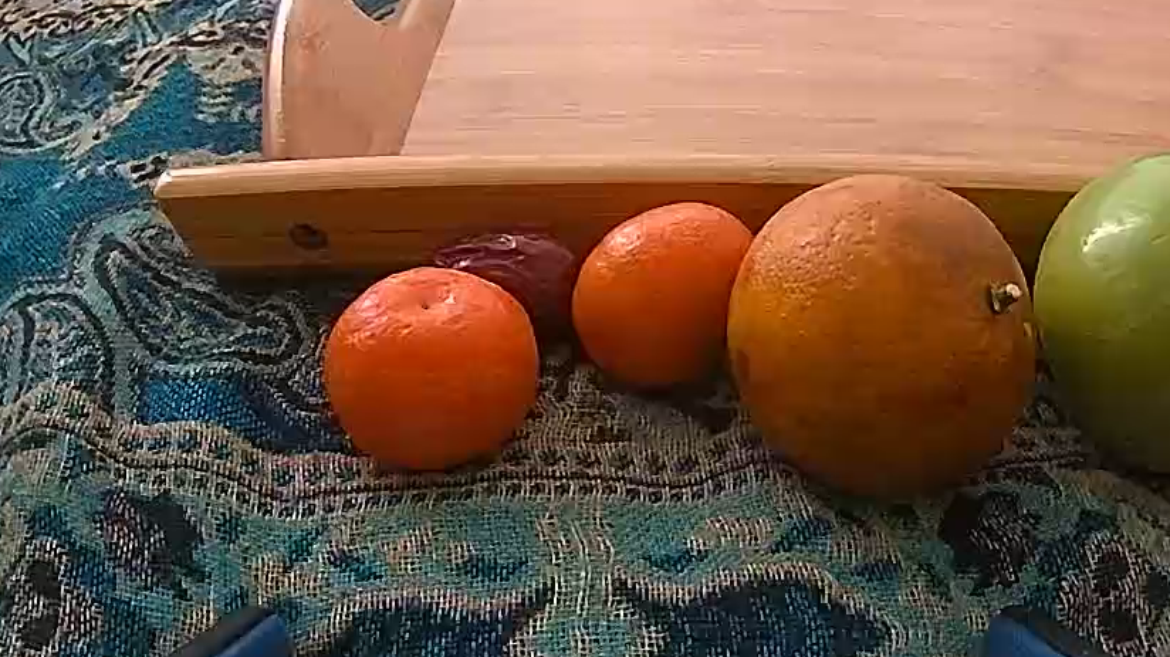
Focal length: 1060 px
the wooden tray at (614, 33) camera range (centimeters) = 29.2
camera-to-small orange at (432, 361) distance (centimeters) = 16.3
gripper opening for the small orange at (432, 361) (centimeters) = 3.5
